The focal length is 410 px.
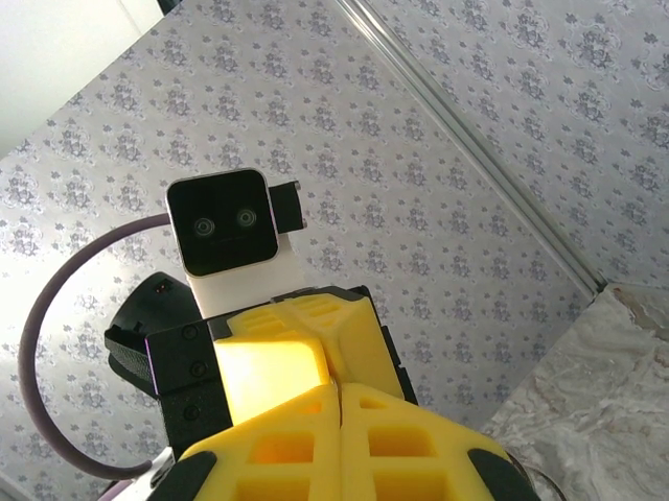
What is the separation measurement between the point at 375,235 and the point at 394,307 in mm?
145

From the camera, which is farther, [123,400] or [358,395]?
[123,400]

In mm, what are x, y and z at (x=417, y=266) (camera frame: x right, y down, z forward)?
(160, 31, 799)

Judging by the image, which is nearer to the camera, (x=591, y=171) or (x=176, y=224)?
(x=176, y=224)

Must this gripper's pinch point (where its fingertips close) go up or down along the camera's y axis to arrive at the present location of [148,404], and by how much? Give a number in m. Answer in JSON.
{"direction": "down", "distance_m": 0.238}

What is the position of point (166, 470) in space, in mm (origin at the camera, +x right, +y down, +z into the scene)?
(-125, 162, 298)

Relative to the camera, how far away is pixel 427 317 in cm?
80.5

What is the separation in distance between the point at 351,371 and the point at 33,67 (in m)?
2.675

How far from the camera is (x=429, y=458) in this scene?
0.062m

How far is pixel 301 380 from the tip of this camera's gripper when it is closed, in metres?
0.012

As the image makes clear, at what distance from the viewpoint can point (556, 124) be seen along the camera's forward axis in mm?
615

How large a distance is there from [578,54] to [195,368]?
56.9 centimetres

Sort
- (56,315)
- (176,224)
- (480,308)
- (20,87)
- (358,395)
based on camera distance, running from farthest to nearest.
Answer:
(20,87) > (480,308) > (56,315) > (176,224) > (358,395)

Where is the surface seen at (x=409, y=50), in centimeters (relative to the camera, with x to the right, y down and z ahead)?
(13.5, -37.1, 75.0)

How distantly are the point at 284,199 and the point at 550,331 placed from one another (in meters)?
0.841

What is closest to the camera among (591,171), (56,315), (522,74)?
(522,74)

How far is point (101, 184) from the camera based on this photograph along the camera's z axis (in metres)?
0.697

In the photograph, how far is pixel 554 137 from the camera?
0.638 metres

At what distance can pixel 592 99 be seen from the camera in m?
0.534

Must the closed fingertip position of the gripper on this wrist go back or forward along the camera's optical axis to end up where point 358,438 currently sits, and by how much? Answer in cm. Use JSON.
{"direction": "back", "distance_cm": 2.6}

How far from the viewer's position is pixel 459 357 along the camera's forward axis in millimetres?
820

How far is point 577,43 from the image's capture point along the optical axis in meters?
0.490

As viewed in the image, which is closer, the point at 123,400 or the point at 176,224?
the point at 176,224

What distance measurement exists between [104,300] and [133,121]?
1.031ft

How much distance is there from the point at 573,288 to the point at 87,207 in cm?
95.6

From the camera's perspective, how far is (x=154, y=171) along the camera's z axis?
2.335ft

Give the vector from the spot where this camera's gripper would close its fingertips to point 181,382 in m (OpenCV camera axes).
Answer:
(-0.063, 0.017, 0.070)
